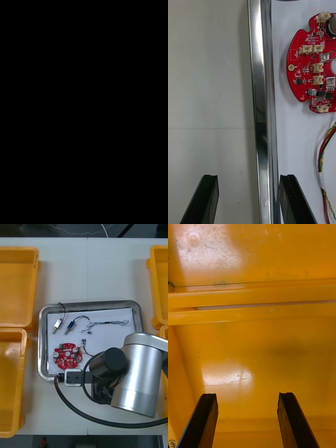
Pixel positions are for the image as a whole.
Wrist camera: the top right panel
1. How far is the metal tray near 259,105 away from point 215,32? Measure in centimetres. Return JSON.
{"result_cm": 8.5}
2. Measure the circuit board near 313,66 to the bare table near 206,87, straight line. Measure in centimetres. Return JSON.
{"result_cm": 10.8}
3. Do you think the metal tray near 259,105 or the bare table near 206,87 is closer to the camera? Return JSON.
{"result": "metal tray"}
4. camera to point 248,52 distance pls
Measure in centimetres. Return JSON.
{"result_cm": 13.9}
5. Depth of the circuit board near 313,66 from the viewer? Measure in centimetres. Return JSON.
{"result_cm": 12.6}
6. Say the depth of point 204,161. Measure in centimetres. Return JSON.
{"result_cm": 16.1}
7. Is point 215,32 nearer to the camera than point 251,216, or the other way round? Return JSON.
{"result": "point 215,32"}
